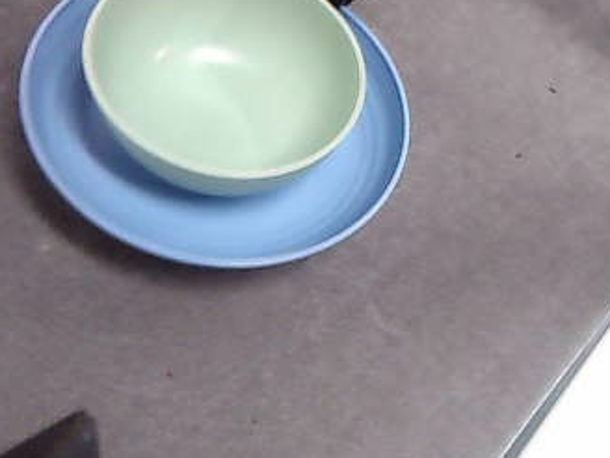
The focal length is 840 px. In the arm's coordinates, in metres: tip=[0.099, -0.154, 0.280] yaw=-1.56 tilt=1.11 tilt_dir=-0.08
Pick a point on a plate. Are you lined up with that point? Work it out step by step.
Plate: pixel (346, 179)
Going straight down, the gripper lands: below the picture
Offset right in the picture ≈ 0.012 m
Offset up in the picture ≈ 0.287 m
Picture right, in the arm's axes = (cos(yaw), sin(yaw)) = (cos(-1.56), sin(-1.56)) = (0.011, -1.000)
Picture up, in the arm's axes = (-sin(yaw), cos(yaw)) = (1.000, 0.011)
Move = offset right × picture right + offset up × picture up = 0.012 × (0.011, -1.000) + 0.287 × (1.000, 0.011) = (0.287, -0.009) m
Goal = tip + move = (0.099, -0.154) + (0.287, -0.009) = (0.386, -0.163) m
Length of the move = √(0.287² + (-0.009)²) = 0.287 m
Lined up (within 0.02 m)? 0.287 ≥ 0.02, so no
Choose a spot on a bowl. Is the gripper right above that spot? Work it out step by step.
Bowl: pixel (224, 67)
Going straight down, the gripper lands: below the picture
Offset right in the picture ≈ -0.066 m
Offset up in the picture ≈ 0.347 m
Picture right, in the arm's axes = (cos(yaw), sin(yaw)) = (cos(-1.56), sin(-1.56)) = (0.011, -1.000)
Picture up, in the arm's axes = (-sin(yaw), cos(yaw)) = (1.000, 0.011)
Move = offset right × picture right + offset up × picture up = -0.066 × (0.011, -1.000) + 0.347 × (1.000, 0.011) = (0.346, 0.070) m
Goal = tip + move = (0.099, -0.154) + (0.346, 0.070) = (0.445, -0.084) m
Length of the move = √(0.346² + 0.070²) = 0.353 m
Lined up (within 0.02 m)? 0.353 ≥ 0.02, so no
